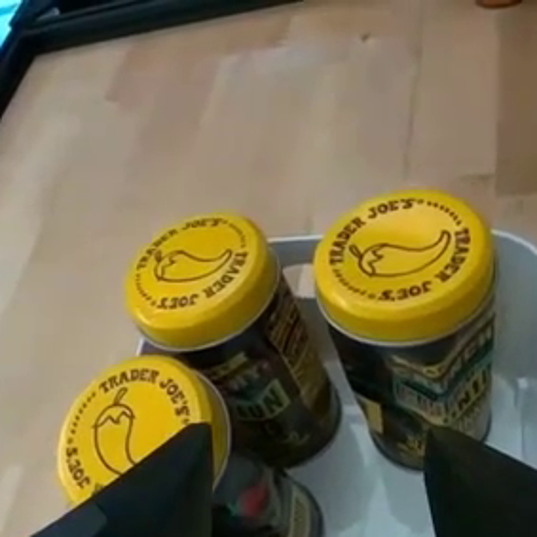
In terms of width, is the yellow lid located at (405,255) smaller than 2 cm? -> No
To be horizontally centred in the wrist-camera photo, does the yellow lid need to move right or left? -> left
